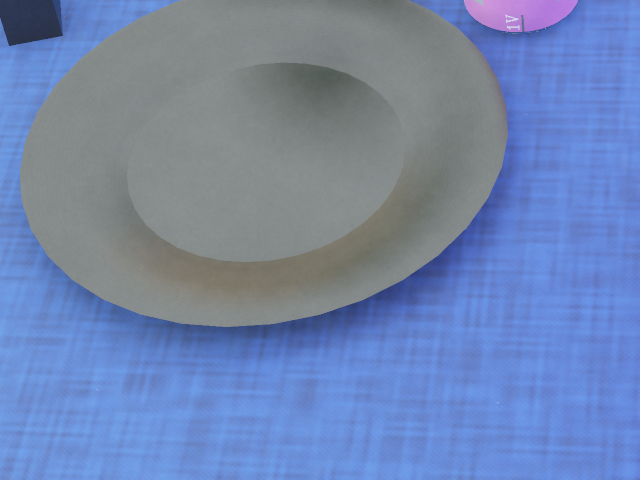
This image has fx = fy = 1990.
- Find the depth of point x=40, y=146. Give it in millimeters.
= 1080
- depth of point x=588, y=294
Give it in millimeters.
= 981
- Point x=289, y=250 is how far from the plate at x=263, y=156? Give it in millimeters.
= 72
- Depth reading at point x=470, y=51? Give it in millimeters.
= 1087
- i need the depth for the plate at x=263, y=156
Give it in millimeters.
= 1071
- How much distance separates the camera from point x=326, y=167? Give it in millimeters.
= 1059
